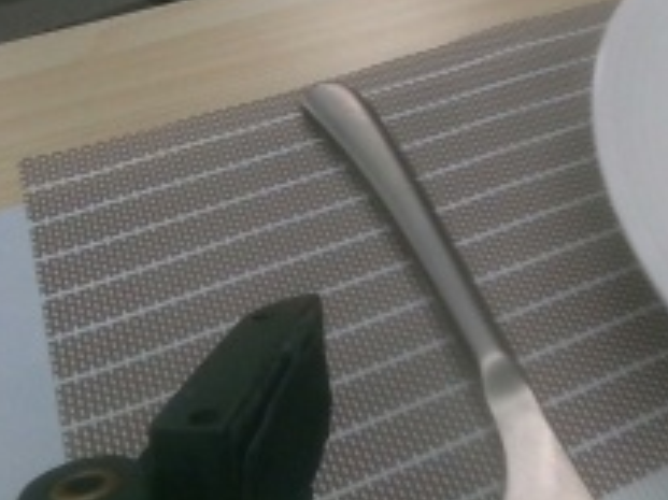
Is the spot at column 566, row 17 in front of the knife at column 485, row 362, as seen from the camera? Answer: No
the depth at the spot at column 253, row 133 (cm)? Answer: 21.8 centimetres
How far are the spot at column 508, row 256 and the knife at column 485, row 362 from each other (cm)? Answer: 3.3 centimetres
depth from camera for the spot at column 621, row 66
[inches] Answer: 6.8 inches
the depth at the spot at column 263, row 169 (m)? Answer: 0.209 metres
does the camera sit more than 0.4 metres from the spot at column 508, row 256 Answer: No
